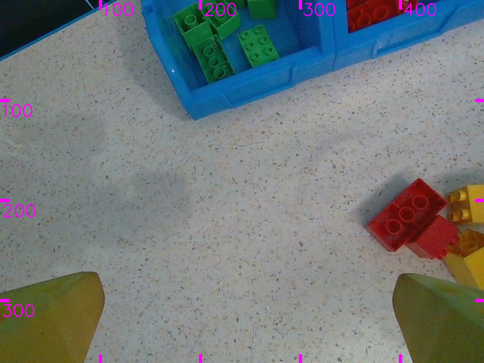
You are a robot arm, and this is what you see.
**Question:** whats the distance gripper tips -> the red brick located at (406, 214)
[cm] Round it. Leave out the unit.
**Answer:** 22

